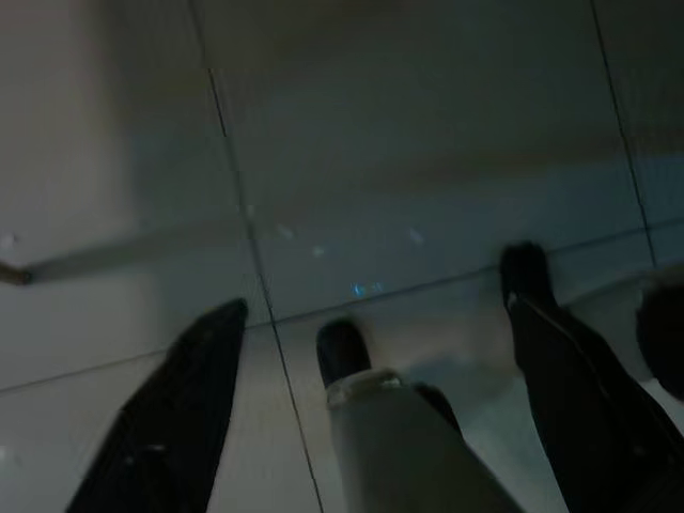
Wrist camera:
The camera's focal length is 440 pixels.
Estimate how far from the lens the surface at x=545, y=331 is. Measure in centimeters. Reply in plain English.
=> Its depth is about 9.2 cm.
Estimate how far from the lens the surface at x=290, y=404 is. Measure in centimeters. Reply in plain English.
=> Its depth is about 61.8 cm.
Estimate how far from the lens the surface at x=605, y=402 is. Measure in centimeters. Reply in plain English.
=> Its depth is about 7.2 cm.
Estimate how far from the lens the surface at x=222, y=195 is. Measure in centimeters. Reply in plain English.
=> Its depth is about 62.4 cm.
